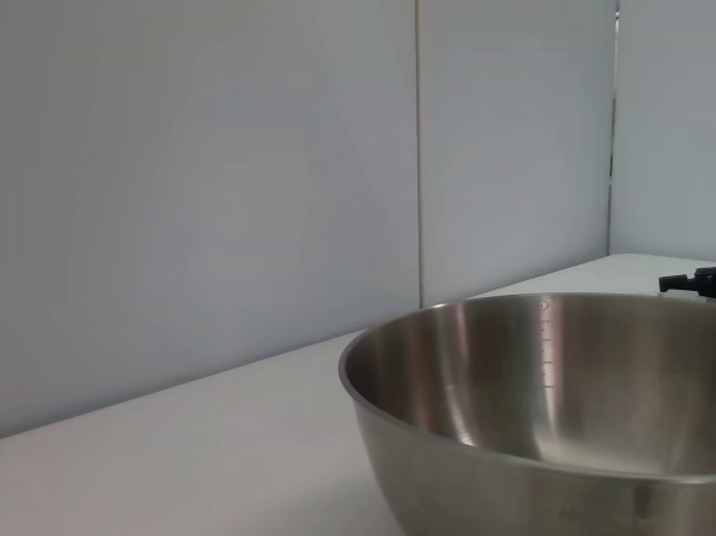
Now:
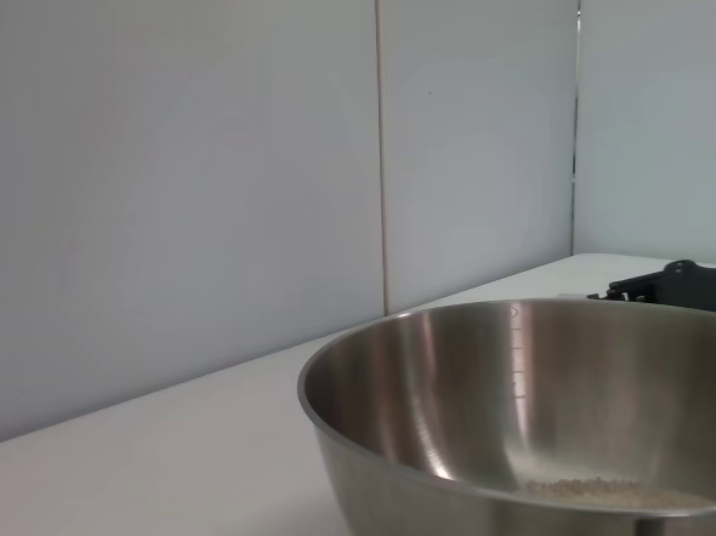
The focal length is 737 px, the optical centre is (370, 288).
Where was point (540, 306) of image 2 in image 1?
[570, 299]
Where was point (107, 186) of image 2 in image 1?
[161, 182]
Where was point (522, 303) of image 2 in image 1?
[553, 297]
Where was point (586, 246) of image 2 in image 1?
[623, 247]
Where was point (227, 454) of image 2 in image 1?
[270, 435]
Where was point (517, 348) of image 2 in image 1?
[547, 340]
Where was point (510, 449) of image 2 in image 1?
[539, 436]
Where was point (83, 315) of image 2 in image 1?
[136, 304]
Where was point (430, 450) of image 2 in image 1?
[463, 434]
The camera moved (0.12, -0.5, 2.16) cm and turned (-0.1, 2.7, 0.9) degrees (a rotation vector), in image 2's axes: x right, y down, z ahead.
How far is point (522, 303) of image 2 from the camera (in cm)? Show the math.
Match in image 1: (553, 297)
Lens distortion: small
Corrected for the turn = (553, 297) rotated by (0.1, -2.7, -0.9) degrees = (517, 293)
Shift in y = 293 - 303 = -10 px
Pixels from centre = 293 - 288 = 5 px
Depth = (focal length × move down - pixels from centre × move ahead) / shift = (737 × (-0.5) - 5 × 2.16) / (-10) = (-368.5 - 10.8) / (-10) = -379.3 / (-10) = 37.9 cm
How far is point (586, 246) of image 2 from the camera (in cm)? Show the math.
Match in image 1: (623, 247)
Lens distortion: small
Corrected for the turn = (623, 247) rotated by (0.1, -2.7, -0.9) degrees = (584, 243)
Shift in y = 243 - 246 = -3 px, too small to triangulate
Depth ≈ 98.0 cm
